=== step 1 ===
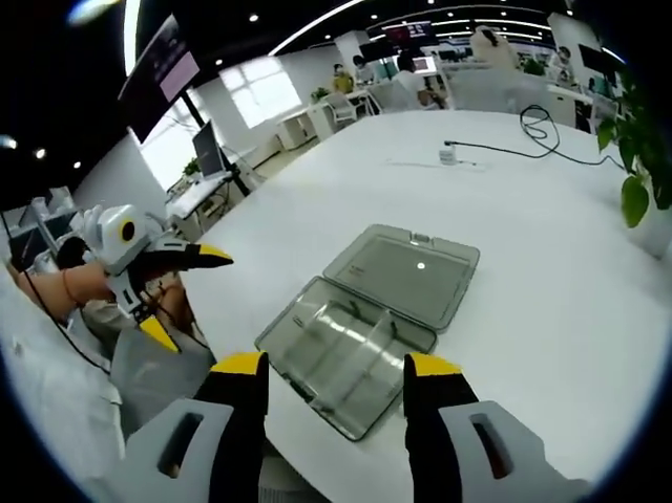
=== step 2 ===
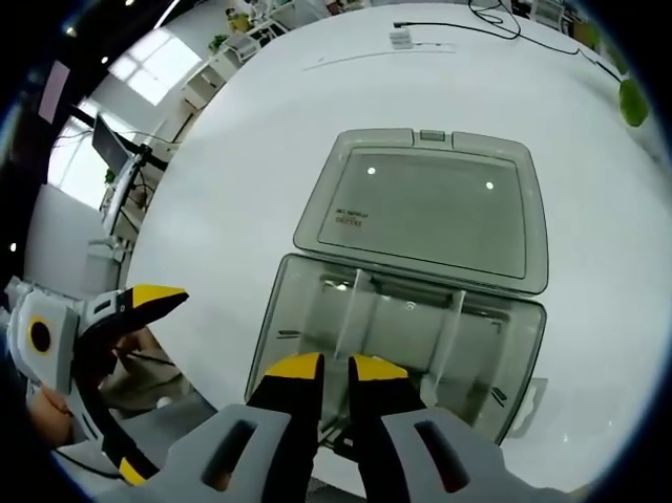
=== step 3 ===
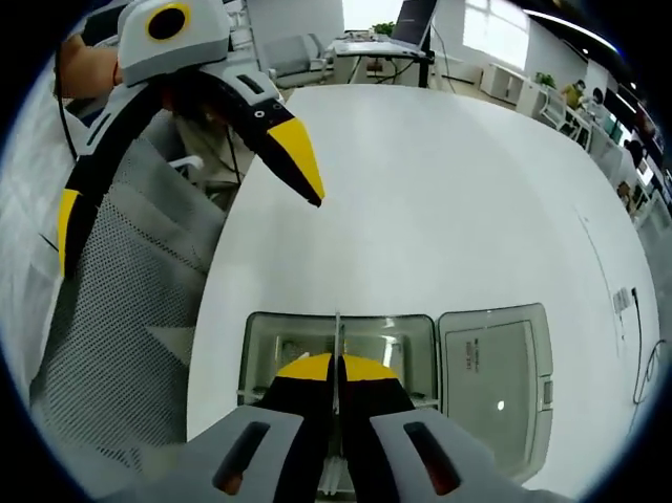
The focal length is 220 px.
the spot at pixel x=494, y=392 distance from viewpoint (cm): 11
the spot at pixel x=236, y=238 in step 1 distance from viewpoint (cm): 56
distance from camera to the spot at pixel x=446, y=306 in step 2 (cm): 14
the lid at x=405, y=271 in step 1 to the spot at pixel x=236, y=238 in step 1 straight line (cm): 47
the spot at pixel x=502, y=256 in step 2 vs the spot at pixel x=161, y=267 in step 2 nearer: spot at pixel x=502, y=256 in step 2
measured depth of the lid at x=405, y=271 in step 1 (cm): 26
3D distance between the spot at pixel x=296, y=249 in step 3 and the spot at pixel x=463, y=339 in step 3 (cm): 17
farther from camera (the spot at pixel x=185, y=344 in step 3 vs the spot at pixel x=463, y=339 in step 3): spot at pixel x=185, y=344 in step 3
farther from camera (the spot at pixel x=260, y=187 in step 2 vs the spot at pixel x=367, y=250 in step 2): spot at pixel x=260, y=187 in step 2
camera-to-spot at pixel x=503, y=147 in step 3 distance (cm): 30
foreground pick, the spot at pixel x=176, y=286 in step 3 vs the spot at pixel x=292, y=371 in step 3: spot at pixel x=292, y=371 in step 3
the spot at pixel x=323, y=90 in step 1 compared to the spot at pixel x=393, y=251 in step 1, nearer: spot at pixel x=393, y=251 in step 1
